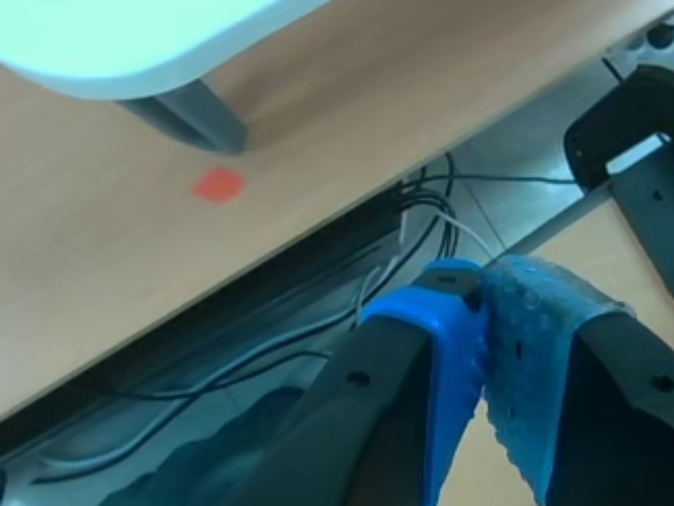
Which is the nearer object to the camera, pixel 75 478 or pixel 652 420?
pixel 652 420

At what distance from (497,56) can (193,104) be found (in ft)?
0.62

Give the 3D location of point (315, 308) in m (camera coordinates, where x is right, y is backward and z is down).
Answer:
(-0.028, -1.125, 0.077)

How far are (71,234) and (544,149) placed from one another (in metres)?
0.71

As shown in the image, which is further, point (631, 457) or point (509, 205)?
point (509, 205)

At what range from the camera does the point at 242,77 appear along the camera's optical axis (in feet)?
1.55

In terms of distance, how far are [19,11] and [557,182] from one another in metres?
0.88

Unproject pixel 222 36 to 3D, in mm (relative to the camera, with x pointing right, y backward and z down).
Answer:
(-35, -256, -67)

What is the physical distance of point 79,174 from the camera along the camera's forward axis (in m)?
0.48

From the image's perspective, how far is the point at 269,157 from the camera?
1.547 ft

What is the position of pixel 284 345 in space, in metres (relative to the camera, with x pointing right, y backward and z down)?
(-0.070, -1.124, 0.128)

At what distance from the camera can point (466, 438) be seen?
0.45 m

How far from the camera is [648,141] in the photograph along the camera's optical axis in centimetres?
46.2

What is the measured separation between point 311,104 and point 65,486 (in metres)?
0.88

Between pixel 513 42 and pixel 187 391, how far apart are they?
2.634 feet

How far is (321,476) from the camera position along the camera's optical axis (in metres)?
0.08

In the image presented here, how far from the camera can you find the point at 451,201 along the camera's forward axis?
1063 mm

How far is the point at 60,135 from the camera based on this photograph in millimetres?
486

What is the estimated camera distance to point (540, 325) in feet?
0.36

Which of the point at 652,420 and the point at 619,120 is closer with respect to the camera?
the point at 652,420

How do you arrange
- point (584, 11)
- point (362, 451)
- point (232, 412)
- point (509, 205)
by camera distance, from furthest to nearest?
point (232, 412) > point (509, 205) > point (584, 11) > point (362, 451)

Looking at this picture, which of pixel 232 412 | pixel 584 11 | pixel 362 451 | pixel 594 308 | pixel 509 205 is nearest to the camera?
pixel 362 451

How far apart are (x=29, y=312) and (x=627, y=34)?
14.94 inches
